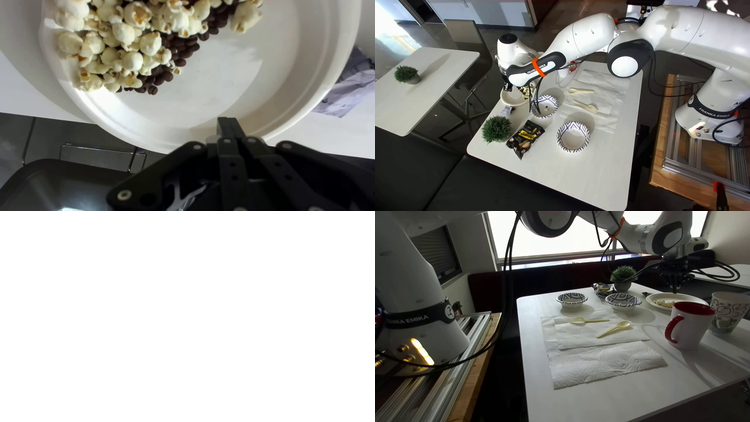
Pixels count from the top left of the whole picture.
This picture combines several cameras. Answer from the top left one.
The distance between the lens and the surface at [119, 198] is 8.4 centimeters.
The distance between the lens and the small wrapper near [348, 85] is 17.6 centimeters.
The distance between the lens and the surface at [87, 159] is 158.2 centimeters.
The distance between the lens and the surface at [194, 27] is 14.1 centimeters.
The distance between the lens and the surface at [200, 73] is 18.8 centimeters.
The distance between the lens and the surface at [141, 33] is 14.7 centimeters.
